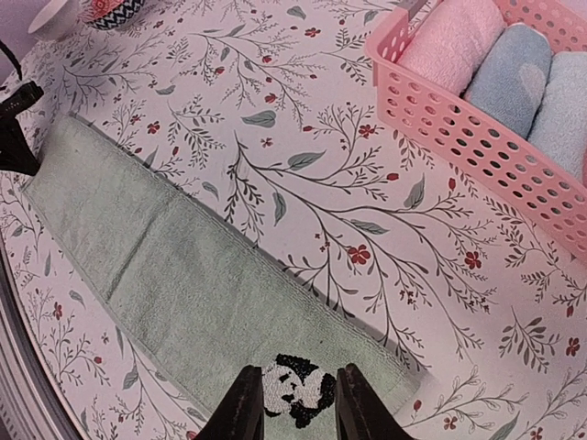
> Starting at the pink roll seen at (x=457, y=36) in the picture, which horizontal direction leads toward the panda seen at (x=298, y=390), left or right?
left
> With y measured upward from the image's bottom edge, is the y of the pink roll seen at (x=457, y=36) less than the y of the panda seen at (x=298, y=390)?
no
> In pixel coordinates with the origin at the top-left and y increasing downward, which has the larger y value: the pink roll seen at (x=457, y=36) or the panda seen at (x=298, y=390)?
the panda
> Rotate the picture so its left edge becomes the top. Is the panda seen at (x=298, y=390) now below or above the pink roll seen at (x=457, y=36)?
above
